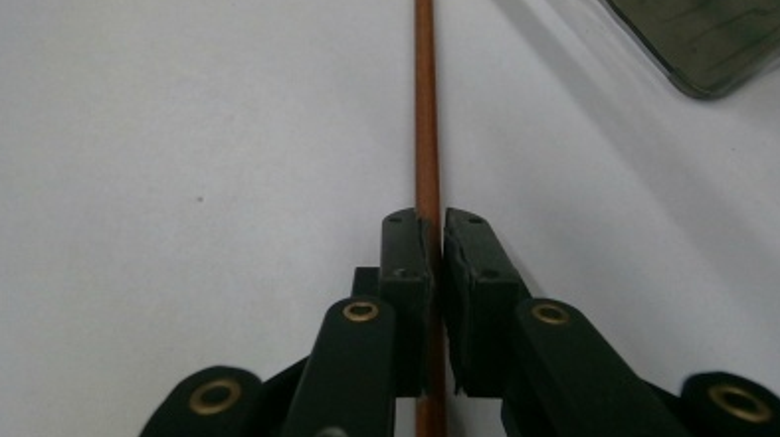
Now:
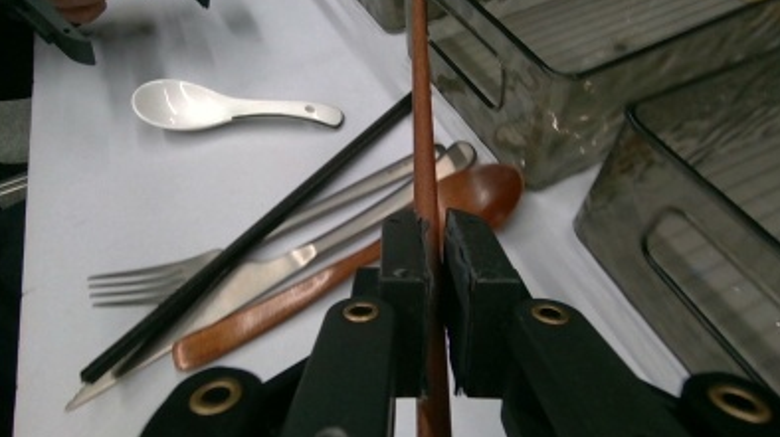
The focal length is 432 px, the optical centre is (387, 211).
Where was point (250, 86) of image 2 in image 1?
out of view
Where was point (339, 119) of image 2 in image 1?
out of view
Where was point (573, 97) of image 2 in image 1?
out of view
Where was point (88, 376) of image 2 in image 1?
out of view
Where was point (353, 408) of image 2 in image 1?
on the gripper
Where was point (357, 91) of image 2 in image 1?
out of view
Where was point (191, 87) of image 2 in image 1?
out of view
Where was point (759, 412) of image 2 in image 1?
on the gripper
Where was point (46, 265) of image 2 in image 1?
out of view
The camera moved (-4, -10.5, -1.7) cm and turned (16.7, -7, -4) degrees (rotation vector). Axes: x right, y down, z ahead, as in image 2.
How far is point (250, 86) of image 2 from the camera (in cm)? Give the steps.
Same point in image 1: out of view, so can't triangulate
Estimated depth ≈ 30.9 cm
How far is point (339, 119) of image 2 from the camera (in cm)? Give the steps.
Same point in image 1: out of view, so can't triangulate
Estimated depth ≈ 27.3 cm
